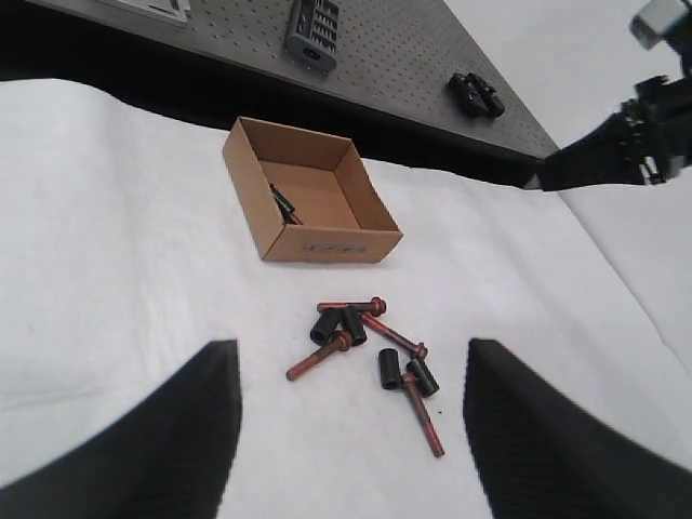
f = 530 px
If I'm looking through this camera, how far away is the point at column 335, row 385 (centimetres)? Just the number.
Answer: 46.6
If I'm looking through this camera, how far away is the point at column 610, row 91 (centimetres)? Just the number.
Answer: 97.2
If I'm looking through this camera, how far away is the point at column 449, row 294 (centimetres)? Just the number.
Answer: 64.2
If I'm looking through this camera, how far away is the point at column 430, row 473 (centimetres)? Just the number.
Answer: 45.9
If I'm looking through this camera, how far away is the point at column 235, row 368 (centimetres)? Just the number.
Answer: 11.7
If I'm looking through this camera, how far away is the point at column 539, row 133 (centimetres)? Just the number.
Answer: 105.5
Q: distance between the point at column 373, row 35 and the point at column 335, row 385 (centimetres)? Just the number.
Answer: 65.9
